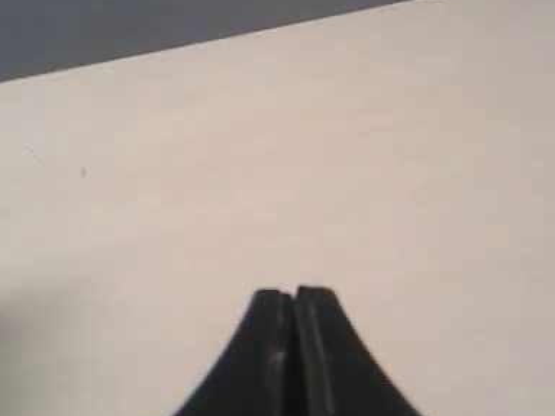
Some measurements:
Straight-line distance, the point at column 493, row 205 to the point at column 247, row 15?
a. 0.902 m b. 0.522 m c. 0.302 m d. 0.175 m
b.
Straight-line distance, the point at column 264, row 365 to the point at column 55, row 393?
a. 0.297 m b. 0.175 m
a.
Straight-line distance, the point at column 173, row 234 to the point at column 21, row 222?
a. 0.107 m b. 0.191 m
a.
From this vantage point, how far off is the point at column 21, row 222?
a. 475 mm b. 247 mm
a.
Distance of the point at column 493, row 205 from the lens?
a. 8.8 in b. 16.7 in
b.
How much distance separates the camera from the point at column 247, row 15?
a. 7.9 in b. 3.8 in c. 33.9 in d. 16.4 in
c.
